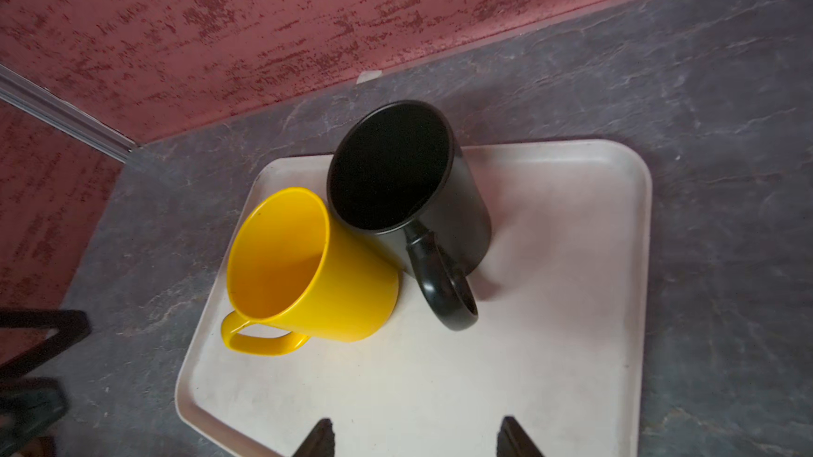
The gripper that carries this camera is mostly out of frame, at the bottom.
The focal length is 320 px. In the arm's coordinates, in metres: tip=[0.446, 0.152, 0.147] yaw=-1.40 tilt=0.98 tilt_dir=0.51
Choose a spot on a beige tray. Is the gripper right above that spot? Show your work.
Beige tray: at (549, 278)
Spot straight below the gripper: (496, 425)
Error right in the picture ≈ 0.047 m
Error up in the picture ≈ 0.083 m
Picture right, in the arm's axes = (cos(yaw), sin(yaw)) = (cos(-1.40), sin(-1.40)) = (0.170, -0.985)
Picture up, in the arm's axes = (-sin(yaw), cos(yaw)) = (0.985, 0.170)
Move = error right · picture right + error up · picture up = 0.047 · (0.170, -0.985) + 0.083 · (0.985, 0.170) = (0.090, -0.032) m
New position = tip + move = (0.446, 0.152) + (0.090, -0.032) = (0.536, 0.120) m
Distance to move = √(0.090² + (-0.032)²) = 0.096 m
Lined up (within 0.02 m)? 0.096 ≥ 0.02, so no
